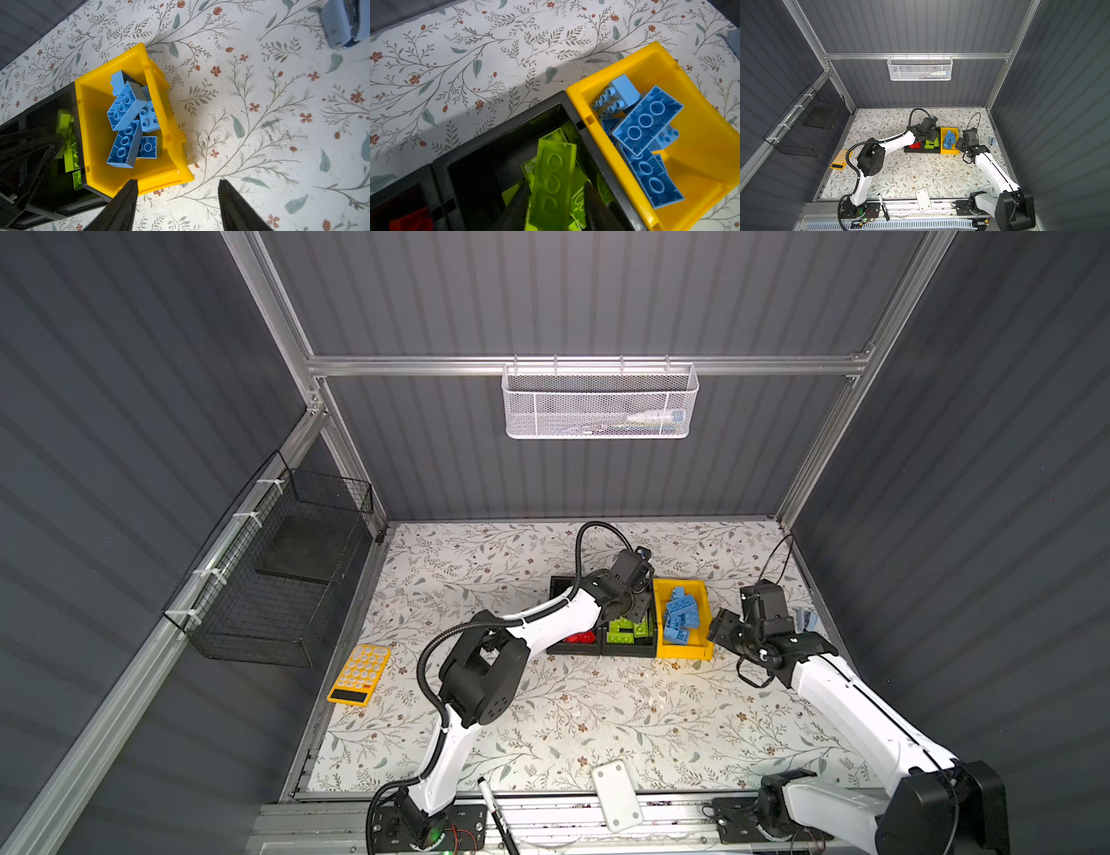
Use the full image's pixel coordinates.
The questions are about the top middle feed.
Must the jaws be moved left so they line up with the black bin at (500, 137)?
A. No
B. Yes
B

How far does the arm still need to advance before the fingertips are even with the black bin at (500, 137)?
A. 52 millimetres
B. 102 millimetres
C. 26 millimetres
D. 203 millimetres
C

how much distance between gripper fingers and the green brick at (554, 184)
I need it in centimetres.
0.8 centimetres

